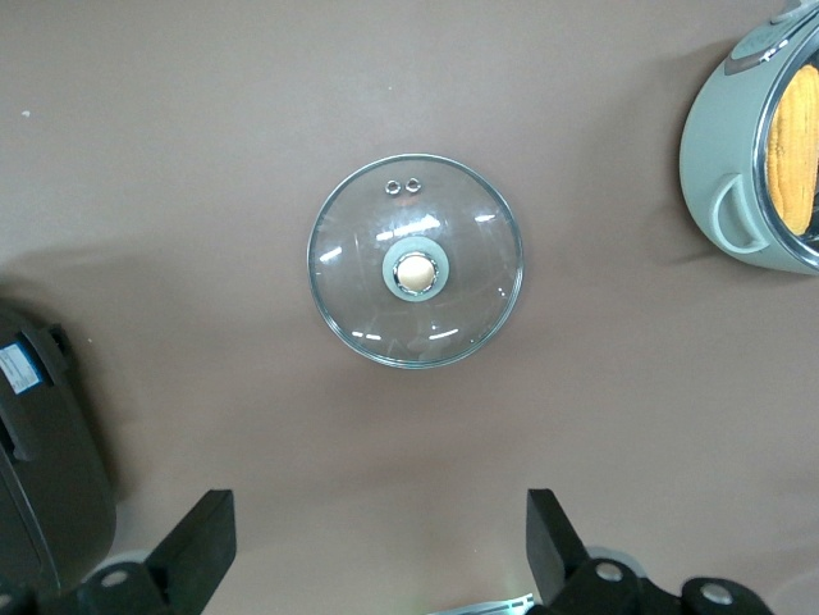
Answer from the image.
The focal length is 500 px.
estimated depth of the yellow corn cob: 17.8 inches
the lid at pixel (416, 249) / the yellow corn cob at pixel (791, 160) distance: 14.1 inches
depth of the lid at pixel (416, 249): 20.6 inches
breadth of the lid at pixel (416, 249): 9.4 inches
